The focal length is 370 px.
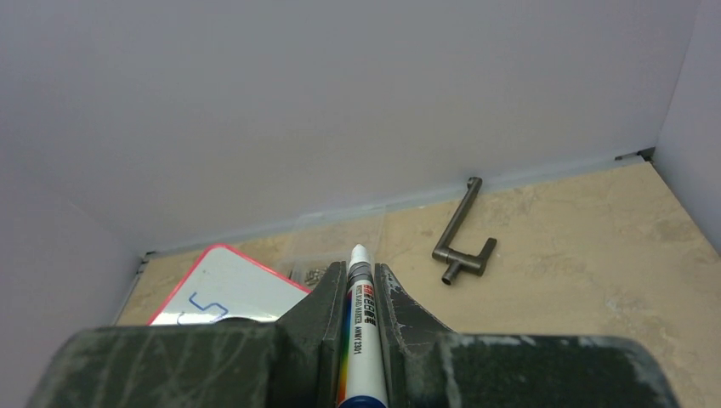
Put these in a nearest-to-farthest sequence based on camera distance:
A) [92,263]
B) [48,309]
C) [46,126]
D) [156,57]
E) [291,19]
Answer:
[291,19] < [156,57] < [46,126] < [48,309] < [92,263]

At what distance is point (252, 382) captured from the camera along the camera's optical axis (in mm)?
32

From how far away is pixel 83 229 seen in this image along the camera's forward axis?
84.5 centimetres

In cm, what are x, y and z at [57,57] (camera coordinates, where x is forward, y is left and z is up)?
(57.9, 49.3, 24.1)

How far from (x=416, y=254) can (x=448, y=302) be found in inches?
4.44

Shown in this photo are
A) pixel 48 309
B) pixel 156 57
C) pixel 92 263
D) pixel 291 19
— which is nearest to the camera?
pixel 291 19

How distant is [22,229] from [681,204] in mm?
1204

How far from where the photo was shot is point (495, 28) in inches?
20.53

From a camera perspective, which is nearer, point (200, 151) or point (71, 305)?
point (200, 151)

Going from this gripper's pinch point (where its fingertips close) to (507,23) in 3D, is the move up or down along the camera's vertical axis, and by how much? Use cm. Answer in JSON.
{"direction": "up", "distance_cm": 28.8}

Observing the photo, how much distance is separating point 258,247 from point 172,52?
42.4 cm

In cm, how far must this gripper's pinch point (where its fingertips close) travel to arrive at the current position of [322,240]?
63.2

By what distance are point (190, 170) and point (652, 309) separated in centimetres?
81.2

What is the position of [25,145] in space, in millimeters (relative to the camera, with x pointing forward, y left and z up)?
(712, 668, 124)

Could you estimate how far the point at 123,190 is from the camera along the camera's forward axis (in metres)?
0.797

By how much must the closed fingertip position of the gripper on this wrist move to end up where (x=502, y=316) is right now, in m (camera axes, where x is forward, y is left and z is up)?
(0.401, -0.203, -0.134)

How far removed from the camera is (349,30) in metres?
0.531

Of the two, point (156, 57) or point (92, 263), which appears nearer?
point (156, 57)

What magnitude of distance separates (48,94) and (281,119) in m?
0.401

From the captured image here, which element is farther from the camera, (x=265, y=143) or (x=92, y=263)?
(x=92, y=263)

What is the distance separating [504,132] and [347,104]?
0.280 metres

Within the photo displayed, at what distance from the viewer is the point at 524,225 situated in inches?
25.18

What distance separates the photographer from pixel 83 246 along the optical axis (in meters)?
0.837

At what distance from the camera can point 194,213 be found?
843 millimetres

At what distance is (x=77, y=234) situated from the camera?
828 mm

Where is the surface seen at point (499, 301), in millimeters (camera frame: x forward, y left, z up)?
(567, -203, -142)

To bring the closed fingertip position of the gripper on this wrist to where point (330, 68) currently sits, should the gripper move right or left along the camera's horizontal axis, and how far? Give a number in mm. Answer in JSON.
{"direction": "left", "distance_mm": 56}
